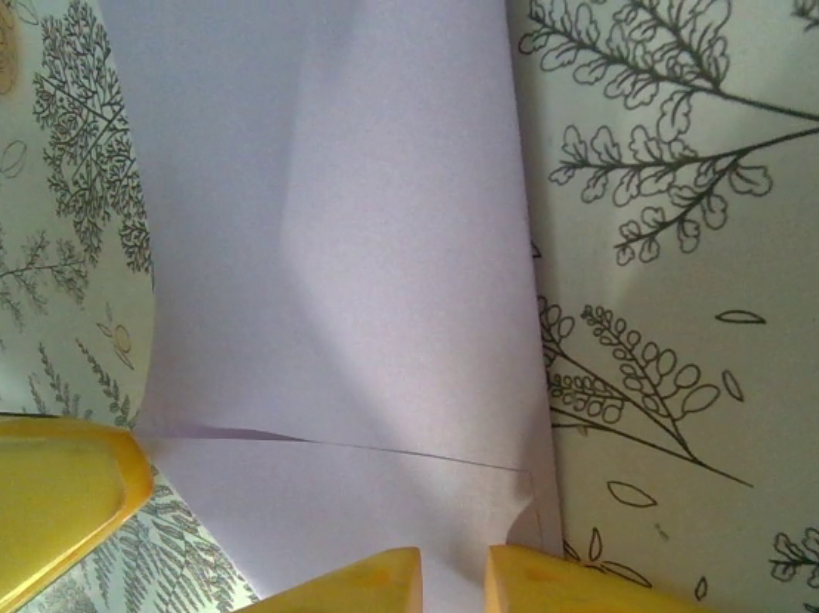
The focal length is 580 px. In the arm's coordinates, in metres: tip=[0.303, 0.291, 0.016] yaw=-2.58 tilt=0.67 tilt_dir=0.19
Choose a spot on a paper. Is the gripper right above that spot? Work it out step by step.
Paper: at (720, 151)
Where the gripper would land: (468, 565)
Offset right in the picture ≈ 0.034 m
Offset up in the picture ≈ 0.062 m
Picture right, in the arm's axes = (cos(yaw), sin(yaw)) = (cos(-2.58), sin(-2.58)) = (-0.846, -0.533)
Picture up, in the arm's axes = (-sin(yaw), cos(yaw)) = (0.533, -0.846)
Move = offset right · picture right + offset up · picture up = 0.034 · (-0.846, -0.533) + 0.062 · (0.533, -0.846) = (0.004, -0.071) m
Goal = tip + move = (0.303, 0.291) + (0.004, -0.071) = (0.307, 0.220) m
Length of the move = √(0.004² + (-0.071)²) = 0.071 m
Lined up (within 0.02 m)? 0.071 ≥ 0.02, so no
